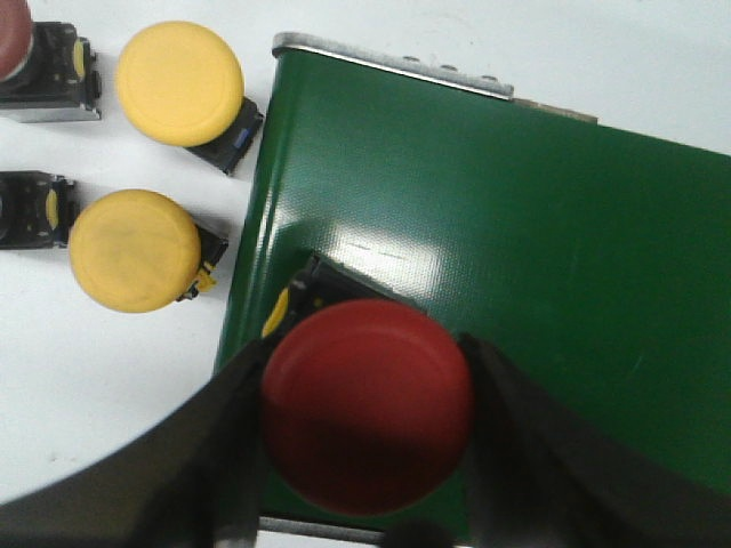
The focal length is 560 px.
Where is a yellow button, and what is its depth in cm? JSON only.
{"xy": [178, 73], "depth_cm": 17.3}
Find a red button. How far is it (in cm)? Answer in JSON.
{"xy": [367, 385], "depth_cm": 9.7}
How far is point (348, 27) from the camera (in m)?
0.255
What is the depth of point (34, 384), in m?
0.240
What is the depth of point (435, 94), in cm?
18.8
